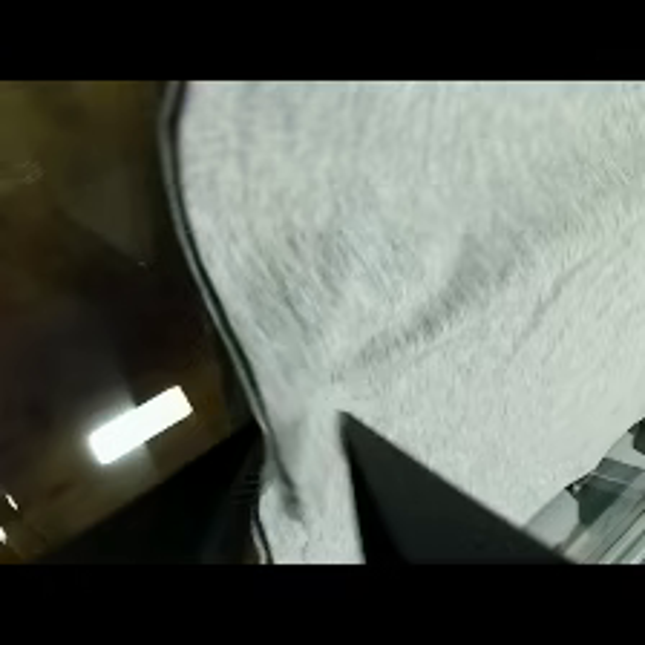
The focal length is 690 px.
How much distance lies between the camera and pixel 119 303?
15.1cm

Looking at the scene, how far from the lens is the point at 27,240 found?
0.434ft

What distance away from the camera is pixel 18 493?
15.8 centimetres

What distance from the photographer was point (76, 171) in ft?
0.433

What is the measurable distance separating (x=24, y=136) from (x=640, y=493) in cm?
54.8

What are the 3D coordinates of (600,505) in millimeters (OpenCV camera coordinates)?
(217, 125, 500)

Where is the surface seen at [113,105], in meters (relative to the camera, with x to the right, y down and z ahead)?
(-0.035, -0.043, 0.131)

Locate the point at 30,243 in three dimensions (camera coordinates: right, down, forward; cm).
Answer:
(-5.2, -1.7, 13.3)

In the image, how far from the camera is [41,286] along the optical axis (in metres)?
0.138

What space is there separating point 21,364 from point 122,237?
3.4 centimetres

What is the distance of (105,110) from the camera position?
0.130m

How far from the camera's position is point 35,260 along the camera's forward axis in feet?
0.443

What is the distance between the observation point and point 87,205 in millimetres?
137

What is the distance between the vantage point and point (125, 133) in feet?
0.440
